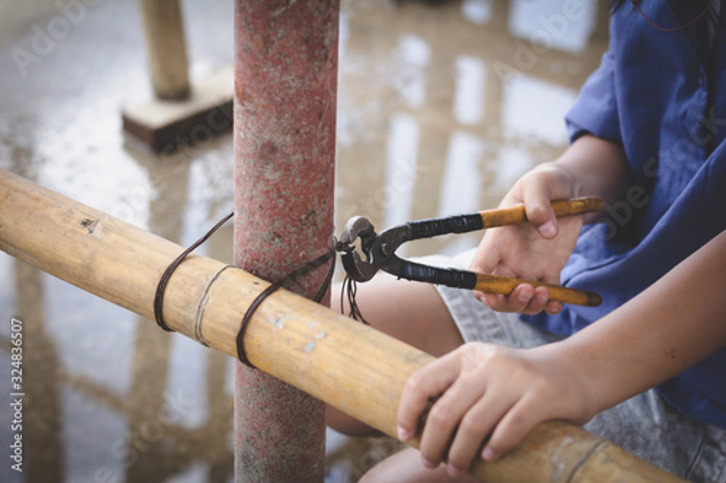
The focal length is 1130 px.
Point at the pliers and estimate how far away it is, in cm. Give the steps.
Position in the image: (443, 226)
Edge pixels: (344, 250), (597, 209)
Span in the image = sqrt((597 - 344)^2 + (250 - 209)^2) = 256 px
Real span: about 21.0 cm
Distance = focal length * real span / span in the image = 1130 * 21.0 / 256 = 92.7 cm
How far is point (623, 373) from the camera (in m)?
0.852
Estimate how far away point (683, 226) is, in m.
0.983
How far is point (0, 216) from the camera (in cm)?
94.8
